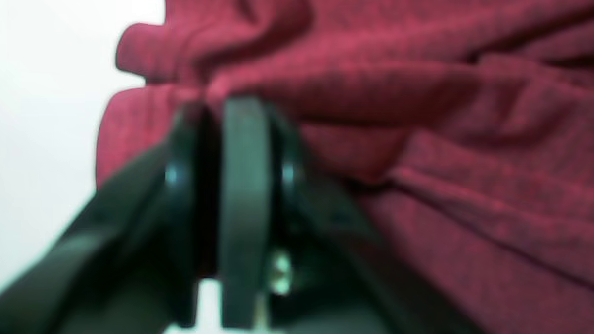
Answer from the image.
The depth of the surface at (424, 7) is 0.159 m.
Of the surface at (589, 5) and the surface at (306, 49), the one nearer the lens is the surface at (589, 5).
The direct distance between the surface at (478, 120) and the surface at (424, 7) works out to 0.036 m.
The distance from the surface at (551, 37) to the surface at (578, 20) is 0.007 m.
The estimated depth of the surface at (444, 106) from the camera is 0.150 m.
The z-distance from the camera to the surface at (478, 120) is 0.150 m.
